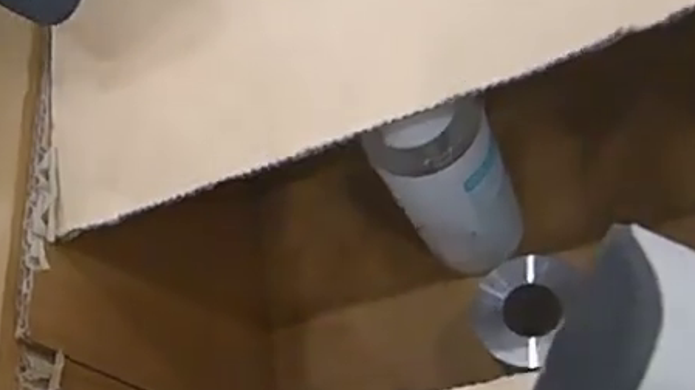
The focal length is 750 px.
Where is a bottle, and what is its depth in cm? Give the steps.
Position in the image: (443, 169)
Endpoints: (405, 210), (507, 170)
Span in pixels = sqrt((507 - 405)^2 + (210 - 170)^2) = 110 px
Real span ≈ 3.6 cm
Distance = focal length * real span / span in pixels = 750 * 3.6 / 110 = 24.5 cm
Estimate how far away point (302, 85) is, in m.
0.19
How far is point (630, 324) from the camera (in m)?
0.08
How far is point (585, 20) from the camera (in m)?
0.15
